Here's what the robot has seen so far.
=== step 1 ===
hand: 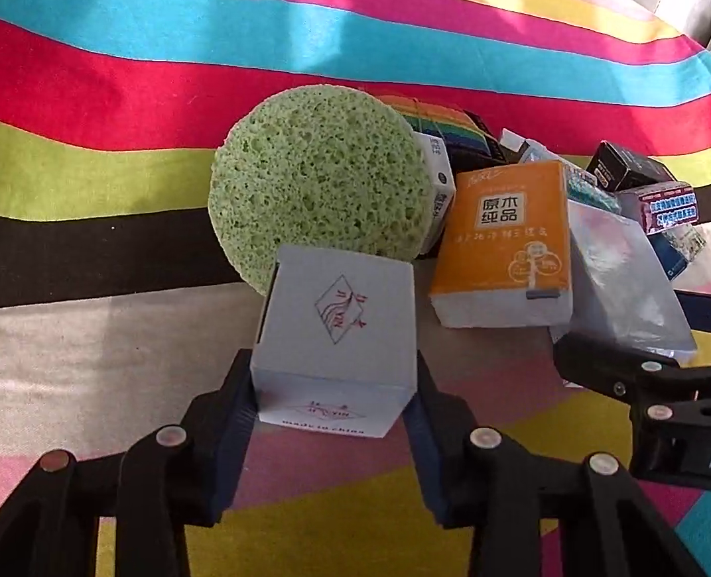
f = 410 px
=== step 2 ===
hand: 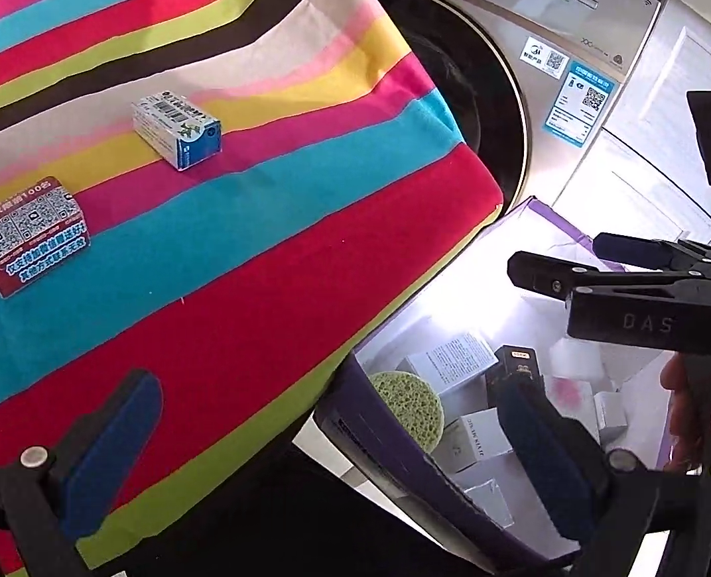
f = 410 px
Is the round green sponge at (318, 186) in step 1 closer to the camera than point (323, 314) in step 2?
yes
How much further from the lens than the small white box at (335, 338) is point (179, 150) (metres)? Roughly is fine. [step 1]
approx. 0.07 m
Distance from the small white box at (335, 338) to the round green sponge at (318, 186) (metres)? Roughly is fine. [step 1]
approx. 0.05 m
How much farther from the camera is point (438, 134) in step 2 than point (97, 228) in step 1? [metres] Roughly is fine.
0.20 m
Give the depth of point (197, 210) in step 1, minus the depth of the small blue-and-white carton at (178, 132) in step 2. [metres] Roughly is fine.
-0.05 m
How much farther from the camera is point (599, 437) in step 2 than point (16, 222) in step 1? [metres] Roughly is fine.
0.19 m
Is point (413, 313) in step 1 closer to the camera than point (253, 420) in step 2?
yes
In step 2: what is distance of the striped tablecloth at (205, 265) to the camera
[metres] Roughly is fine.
approx. 0.19 m
